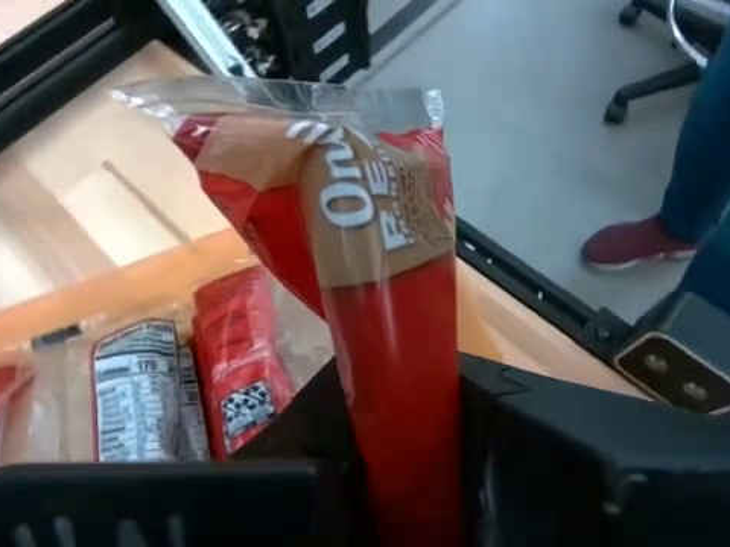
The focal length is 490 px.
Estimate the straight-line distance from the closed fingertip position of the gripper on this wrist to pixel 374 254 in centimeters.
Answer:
4.8

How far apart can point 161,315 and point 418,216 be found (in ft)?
0.769

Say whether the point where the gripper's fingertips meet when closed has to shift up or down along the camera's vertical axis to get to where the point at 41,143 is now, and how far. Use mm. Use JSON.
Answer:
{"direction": "up", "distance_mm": 117}

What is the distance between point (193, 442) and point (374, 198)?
192mm

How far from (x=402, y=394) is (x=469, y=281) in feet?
0.713

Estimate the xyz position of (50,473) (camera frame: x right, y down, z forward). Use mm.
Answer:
(-24, 15, 36)

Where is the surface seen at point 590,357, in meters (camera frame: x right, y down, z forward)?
(0.116, 0.044, 0.261)

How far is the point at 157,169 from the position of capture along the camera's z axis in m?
0.332

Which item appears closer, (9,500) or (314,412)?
(9,500)

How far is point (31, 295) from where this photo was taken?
291 mm

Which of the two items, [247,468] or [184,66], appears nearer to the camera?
[247,468]

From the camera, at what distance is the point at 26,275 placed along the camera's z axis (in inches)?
11.73

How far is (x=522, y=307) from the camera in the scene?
0.275m

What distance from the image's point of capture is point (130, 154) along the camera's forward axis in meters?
0.340

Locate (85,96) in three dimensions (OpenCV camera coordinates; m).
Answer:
(-0.217, -0.138, 0.369)

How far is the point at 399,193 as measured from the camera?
0.235ft

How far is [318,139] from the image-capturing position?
0.071 m

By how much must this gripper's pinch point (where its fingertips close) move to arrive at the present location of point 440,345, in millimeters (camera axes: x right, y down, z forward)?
(7, -10, -39)

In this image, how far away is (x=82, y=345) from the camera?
0.782 ft

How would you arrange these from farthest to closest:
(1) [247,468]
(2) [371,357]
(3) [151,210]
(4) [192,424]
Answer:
(3) [151,210], (4) [192,424], (2) [371,357], (1) [247,468]

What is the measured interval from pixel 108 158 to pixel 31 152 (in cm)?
6.3

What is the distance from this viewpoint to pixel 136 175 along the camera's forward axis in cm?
33.1

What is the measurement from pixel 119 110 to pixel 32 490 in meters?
0.388

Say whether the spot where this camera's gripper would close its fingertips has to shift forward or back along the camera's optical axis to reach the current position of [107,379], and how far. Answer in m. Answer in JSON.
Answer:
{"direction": "forward", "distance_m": 0.115}

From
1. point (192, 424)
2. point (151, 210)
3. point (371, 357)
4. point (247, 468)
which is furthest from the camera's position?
point (151, 210)

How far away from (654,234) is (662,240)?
0.064 feet

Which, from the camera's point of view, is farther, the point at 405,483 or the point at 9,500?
the point at 405,483
